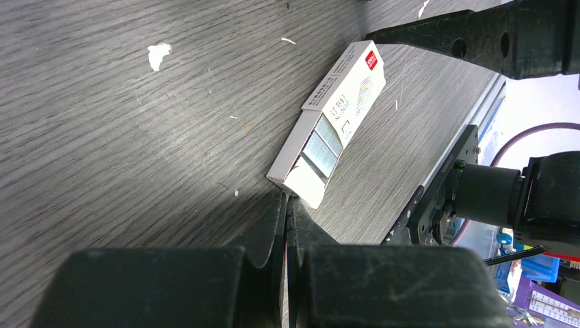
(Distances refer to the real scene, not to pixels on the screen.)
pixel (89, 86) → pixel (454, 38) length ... 14 cm
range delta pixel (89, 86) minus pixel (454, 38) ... -4 cm
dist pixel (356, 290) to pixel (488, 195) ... 33 cm
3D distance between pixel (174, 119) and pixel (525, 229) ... 31 cm
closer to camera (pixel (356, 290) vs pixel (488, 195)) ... Pixel (356, 290)
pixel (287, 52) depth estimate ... 14 cm
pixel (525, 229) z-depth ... 27 cm
